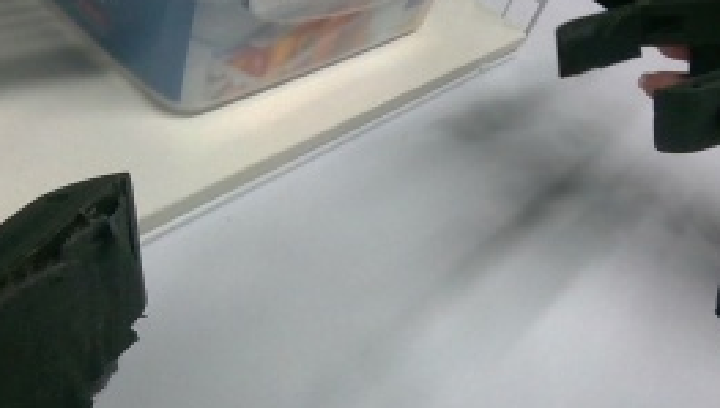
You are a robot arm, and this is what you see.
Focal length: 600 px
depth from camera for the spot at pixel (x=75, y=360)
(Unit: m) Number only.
0.073
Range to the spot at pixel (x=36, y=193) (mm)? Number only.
193
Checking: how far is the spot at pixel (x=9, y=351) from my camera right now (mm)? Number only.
62
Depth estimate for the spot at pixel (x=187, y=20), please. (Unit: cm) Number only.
20.3
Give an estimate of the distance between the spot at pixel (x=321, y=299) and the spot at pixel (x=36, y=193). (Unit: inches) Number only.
4.0
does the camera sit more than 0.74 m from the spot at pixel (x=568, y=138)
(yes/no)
No
